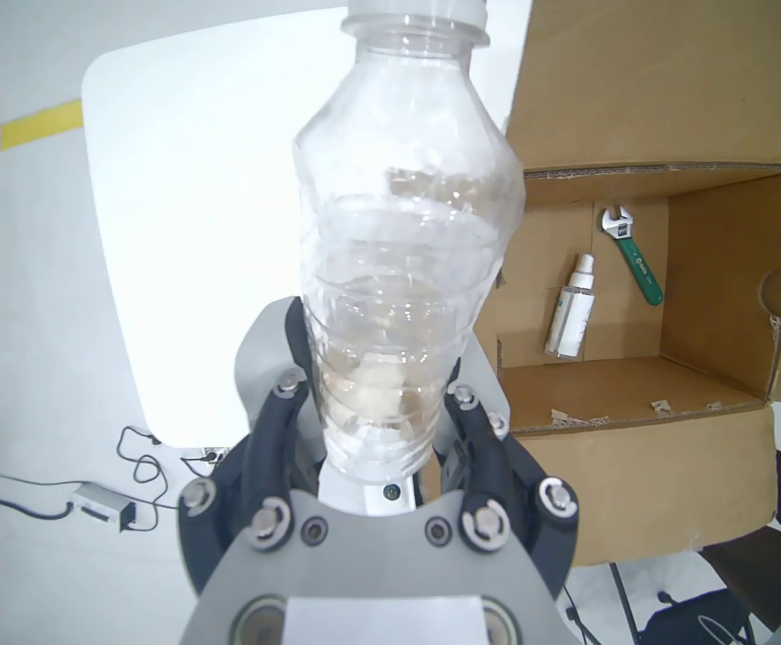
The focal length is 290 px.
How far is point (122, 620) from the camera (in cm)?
144.0
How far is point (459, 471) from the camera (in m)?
0.08
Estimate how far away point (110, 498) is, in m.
1.23
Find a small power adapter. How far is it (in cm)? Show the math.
Position in the image: (104, 504)
Endpoints: (76, 490), (134, 520)
Apparent span = sqrt((134 - 76)^2 + (520 - 490)^2) = 65 px
Physical span: about 28.6 cm
Depth = focal length * physical span / apparent span = 290 * 28.6 / 65 = 127.6 cm
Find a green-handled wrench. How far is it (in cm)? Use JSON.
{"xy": [619, 229], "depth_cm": 34.6}
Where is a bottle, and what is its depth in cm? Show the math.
Position in the image: (576, 298)
Endpoints: (559, 357), (588, 254)
Apparent span = sqrt((588 - 559)^2 + (357 - 254)^2) = 107 px
Physical span: about 13.1 cm
Depth = focal length * physical span / apparent span = 290 * 13.1 / 107 = 35.5 cm
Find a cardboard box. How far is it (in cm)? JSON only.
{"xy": [651, 108], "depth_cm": 17.0}
